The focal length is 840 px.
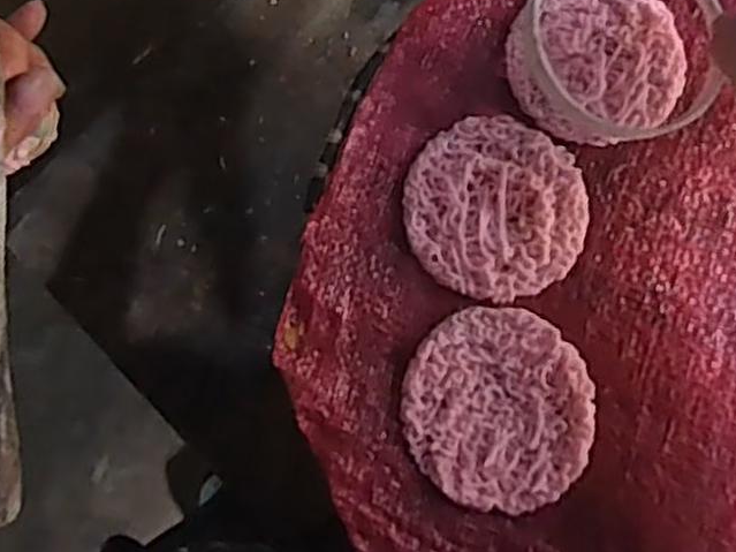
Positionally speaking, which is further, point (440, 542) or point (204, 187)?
point (204, 187)

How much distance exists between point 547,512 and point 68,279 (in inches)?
13.98

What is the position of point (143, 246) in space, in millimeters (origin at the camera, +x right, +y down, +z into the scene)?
(-158, -22, 579)

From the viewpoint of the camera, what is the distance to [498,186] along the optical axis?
14.85 inches

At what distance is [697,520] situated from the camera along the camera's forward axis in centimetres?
37.2

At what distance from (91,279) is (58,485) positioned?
32.20 inches

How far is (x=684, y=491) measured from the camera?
1.226ft

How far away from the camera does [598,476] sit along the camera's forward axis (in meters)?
0.37

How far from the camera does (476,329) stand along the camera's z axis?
1.219ft

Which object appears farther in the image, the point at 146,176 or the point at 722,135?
the point at 146,176

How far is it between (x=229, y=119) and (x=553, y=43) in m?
0.28

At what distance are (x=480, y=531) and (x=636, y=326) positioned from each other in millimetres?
108

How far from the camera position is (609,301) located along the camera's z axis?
1.256ft

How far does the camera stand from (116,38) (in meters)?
0.50

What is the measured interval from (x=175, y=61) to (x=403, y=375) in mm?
331

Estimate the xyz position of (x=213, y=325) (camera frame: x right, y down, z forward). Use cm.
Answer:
(-10.7, 3.2, 58.2)

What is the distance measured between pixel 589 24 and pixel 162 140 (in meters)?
0.32

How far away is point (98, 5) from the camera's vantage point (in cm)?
45.7

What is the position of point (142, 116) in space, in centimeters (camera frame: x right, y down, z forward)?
(-16.3, -11.5, 58.3)

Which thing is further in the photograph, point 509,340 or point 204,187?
point 204,187

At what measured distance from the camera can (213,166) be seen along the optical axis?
1.936 feet
